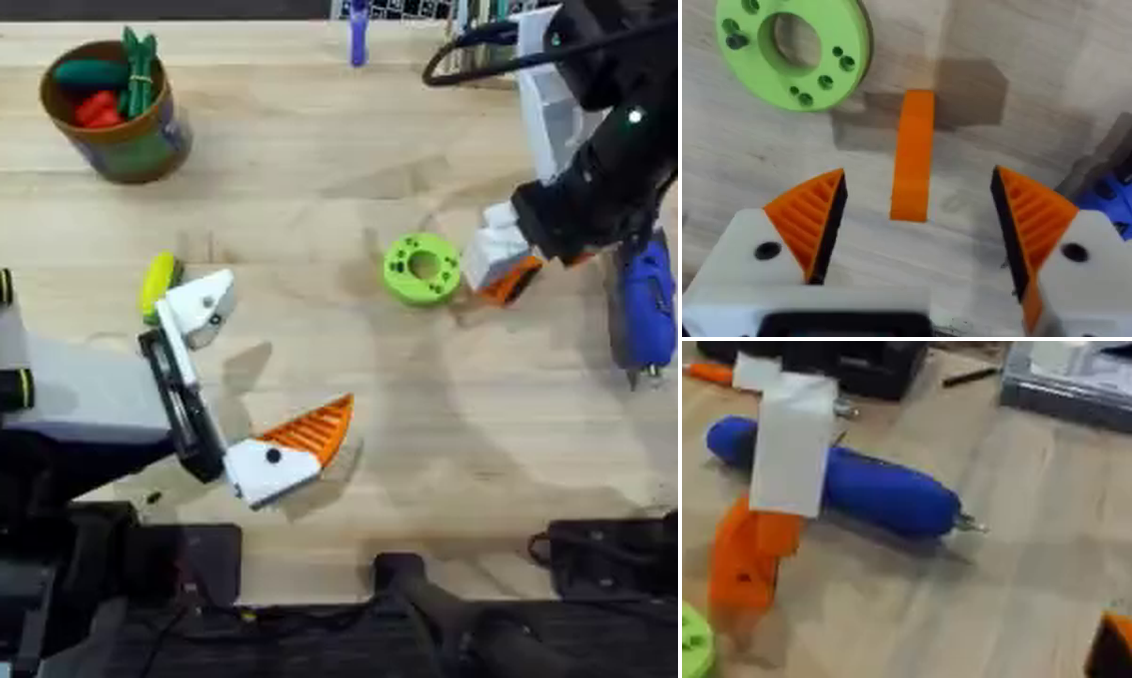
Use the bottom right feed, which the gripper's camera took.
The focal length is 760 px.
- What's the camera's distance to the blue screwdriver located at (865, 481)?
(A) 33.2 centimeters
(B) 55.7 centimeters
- (B) 55.7 centimeters
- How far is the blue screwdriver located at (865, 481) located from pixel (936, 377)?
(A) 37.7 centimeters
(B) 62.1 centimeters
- (A) 37.7 centimeters
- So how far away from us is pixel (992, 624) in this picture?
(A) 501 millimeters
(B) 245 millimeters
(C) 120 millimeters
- (A) 501 millimeters
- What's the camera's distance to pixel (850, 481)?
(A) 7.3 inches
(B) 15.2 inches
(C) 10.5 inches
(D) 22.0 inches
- (D) 22.0 inches
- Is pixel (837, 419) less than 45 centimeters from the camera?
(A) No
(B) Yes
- (A) No
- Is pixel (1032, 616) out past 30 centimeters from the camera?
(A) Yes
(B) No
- (A) Yes
